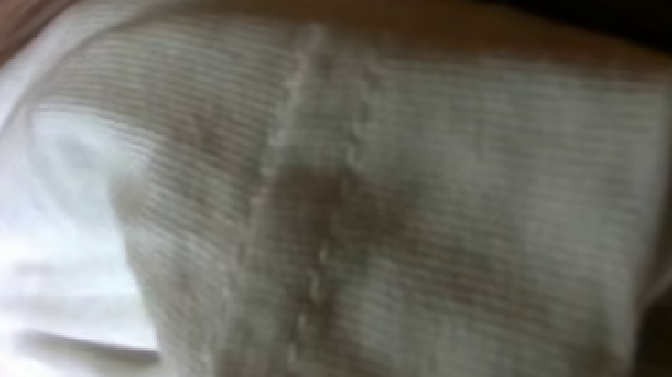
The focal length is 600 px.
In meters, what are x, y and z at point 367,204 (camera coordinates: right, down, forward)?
(0.003, 0.002, 0.061)

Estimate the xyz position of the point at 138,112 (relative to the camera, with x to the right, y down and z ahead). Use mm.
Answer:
(-24, -9, 73)

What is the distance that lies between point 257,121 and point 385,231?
1.8cm

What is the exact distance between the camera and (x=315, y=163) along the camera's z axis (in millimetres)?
62

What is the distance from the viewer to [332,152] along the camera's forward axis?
2.41 inches

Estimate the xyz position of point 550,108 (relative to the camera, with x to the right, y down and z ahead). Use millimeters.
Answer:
(19, -7, 51)

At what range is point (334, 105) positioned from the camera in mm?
60

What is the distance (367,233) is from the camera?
6.1 cm

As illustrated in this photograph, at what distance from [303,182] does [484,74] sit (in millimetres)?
22

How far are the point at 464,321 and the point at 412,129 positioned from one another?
0.02 meters

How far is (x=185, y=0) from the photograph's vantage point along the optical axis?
7.1 centimetres

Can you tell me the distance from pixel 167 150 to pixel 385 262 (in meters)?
0.03

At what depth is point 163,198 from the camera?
0.07 m

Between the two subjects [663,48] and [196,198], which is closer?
[663,48]

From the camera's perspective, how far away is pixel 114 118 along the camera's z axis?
7.5 centimetres

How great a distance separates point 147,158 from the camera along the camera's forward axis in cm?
7.2

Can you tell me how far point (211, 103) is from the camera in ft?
0.22
